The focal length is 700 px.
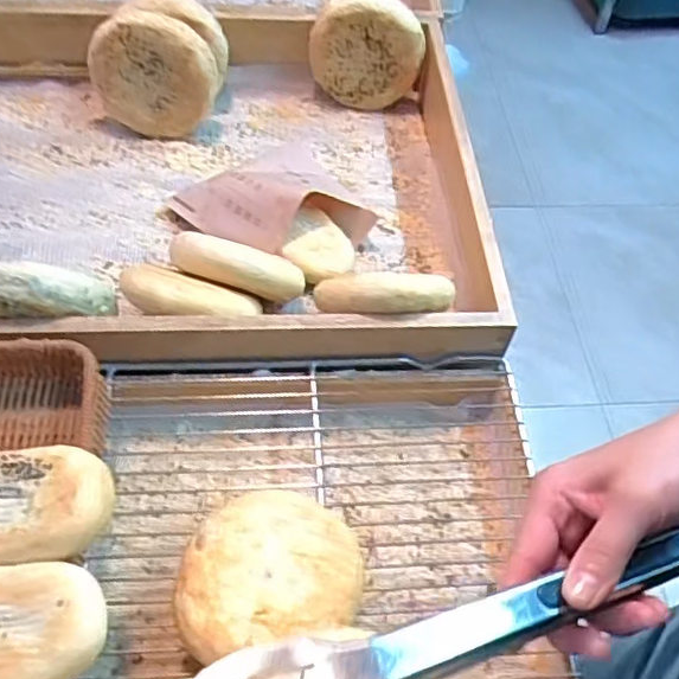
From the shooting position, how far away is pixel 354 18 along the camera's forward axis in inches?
28.71

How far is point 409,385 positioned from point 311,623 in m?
0.201

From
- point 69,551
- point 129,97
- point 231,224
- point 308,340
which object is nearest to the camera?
point 69,551

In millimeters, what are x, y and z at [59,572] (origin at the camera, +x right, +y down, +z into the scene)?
(-144, 121, 364)

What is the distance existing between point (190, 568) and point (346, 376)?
0.615ft

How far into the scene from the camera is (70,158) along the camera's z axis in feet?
2.376

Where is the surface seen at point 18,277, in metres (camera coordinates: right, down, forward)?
(-0.220, -0.042, 0.485)

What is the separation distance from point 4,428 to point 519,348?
1.254m

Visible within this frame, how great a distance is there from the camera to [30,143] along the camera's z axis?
0.734 meters

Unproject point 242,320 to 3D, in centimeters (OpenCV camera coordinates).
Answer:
(-7.0, -1.4, 50.9)

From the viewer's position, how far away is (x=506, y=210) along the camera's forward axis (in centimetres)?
187.6

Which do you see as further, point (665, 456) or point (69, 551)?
point (69, 551)

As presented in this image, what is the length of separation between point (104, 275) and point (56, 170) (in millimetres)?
157

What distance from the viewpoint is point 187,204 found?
2.165ft

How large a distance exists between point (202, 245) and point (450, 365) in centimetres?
21.1

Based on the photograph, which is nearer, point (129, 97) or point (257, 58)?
point (129, 97)

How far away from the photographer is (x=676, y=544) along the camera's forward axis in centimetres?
34.9

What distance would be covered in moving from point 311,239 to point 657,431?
365mm

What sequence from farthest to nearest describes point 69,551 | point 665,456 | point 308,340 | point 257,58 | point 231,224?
point 257,58 > point 231,224 > point 308,340 > point 69,551 > point 665,456

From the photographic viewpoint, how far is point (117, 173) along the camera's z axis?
28.15 inches

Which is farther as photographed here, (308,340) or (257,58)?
(257,58)

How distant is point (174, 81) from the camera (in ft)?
2.334

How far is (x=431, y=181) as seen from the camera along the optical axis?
725 millimetres
